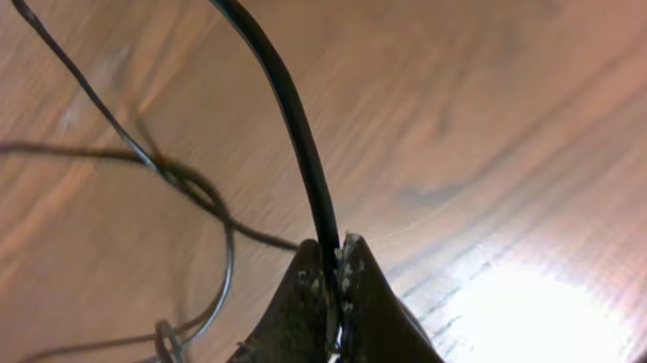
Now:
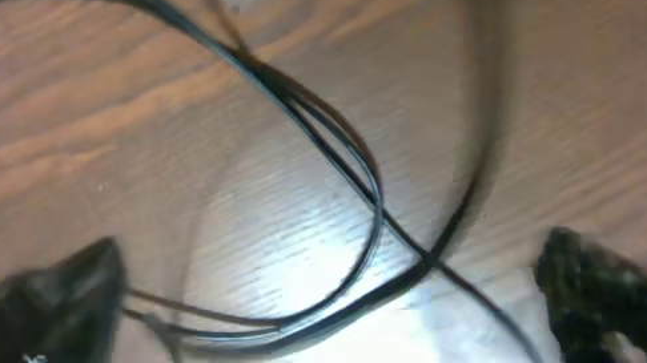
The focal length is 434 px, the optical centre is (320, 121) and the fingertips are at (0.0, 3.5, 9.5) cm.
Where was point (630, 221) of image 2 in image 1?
[387, 158]
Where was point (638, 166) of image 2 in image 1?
[373, 117]
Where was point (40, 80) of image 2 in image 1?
out of view
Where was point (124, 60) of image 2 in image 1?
[13, 189]
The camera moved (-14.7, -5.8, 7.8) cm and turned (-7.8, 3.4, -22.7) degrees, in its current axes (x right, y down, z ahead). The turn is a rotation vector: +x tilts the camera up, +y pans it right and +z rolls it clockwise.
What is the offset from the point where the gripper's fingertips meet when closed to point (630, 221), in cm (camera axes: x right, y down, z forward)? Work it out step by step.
Match in image 1: (387, 158)
Lens distortion: small
With the camera's turn undone = (387, 158) rotated by (7.8, -3.4, 22.7) degrees = (353, 118)
Disparity in x = 353 - 630 = -277 px
Pixels from centre = 353 - 320 = 33 px
Depth = (focal length * move right - pixels from centre * move ahead) / disparity = (434 * (-14.7) - 33 * 7.8) / (-277) = (-6379.8 - 257.4) / (-277) = -6637.2 / (-277) = 24.0 cm
Right of the camera: about 17.4 cm
Down from the camera: about 5.6 cm
From the fingertips = (right, down, depth) - fingertips = (17.4, 5.6, 24.0) - (0.0, 3.5, 9.5) = (17.4, 2.1, 14.5) cm
Between the fingers? no
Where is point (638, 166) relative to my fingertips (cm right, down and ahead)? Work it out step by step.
Match in image 1: (373, 117)
Lens distortion: small
With the camera's turn undone = (373, 117) rotated by (7.8, -3.4, 22.7) degrees = (357, 75)
Disparity in x = 357 - 638 = -281 px
Pixels from centre = 357 - 320 = 37 px
Depth = (focal length * move right - pixels from centre * move ahead) / disparity = (434 * (-14.7) - 37 * 7.8) / (-281) = (-6379.8 - 288.6) / (-281) = -6668.4 / (-281) = 23.7 cm
Right of the camera: about 17.6 cm
Down from the camera: about 2.5 cm
From the fingertips = (right, down, depth) - fingertips = (17.6, 2.5, 23.7) - (0.0, 3.5, 9.5) = (17.6, -1.0, 14.2) cm
Between the fingers? no
